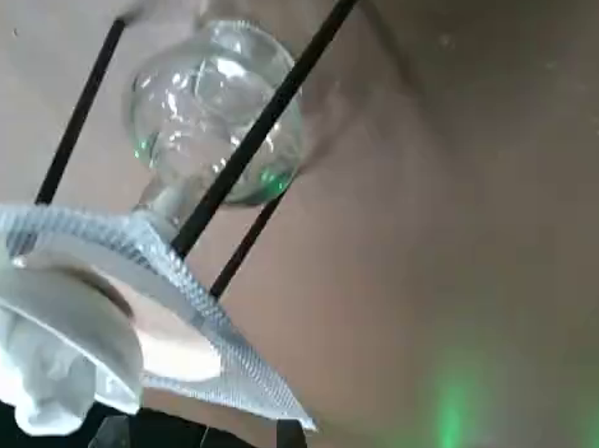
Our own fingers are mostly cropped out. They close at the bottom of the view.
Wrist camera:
By how much, and which way, is the crucible at x=98, y=313 off to the side of the gripper in millimetres?

Left 31 millimetres

wrist cam: the crucible at x=98, y=313 above or below the jaws' center line, how far
Use millimetres.

Up 41 millimetres

Please tell me the depth of the crucible at x=98, y=313 as seen from the camera. Use millimetres.

~148 millimetres

